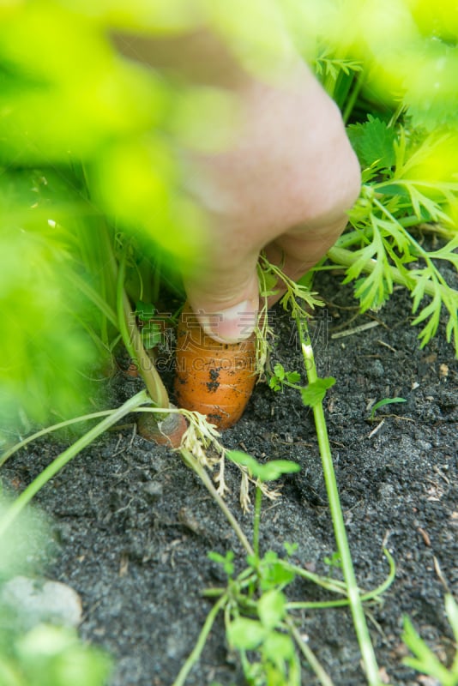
Question: How long is the green leaf at (263, 469), in centimetres? Tell me briefly.
Answer: around 1.7 centimetres

Question: To pick up the carrot at (213, 373), how wide is it across, in centimetres? Tell me briefly.
Answer: Best guess: 2.7 centimetres.

Question: Please determine how far apart the carrot at (213, 373) and the green stem at (136, 341) are. Measure in centimetres. Answer in a sentence.
Answer: That's roughly 2.9 centimetres.

